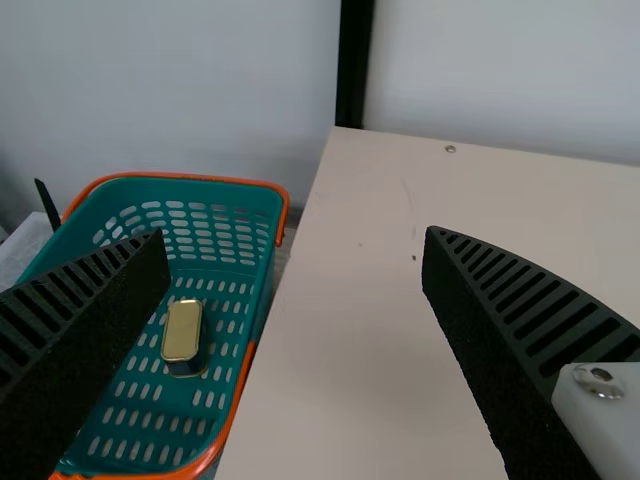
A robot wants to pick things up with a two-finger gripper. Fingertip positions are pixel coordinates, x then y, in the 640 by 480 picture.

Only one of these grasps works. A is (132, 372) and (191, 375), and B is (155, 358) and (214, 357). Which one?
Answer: B

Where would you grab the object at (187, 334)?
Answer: [[158, 345], [215, 336]]

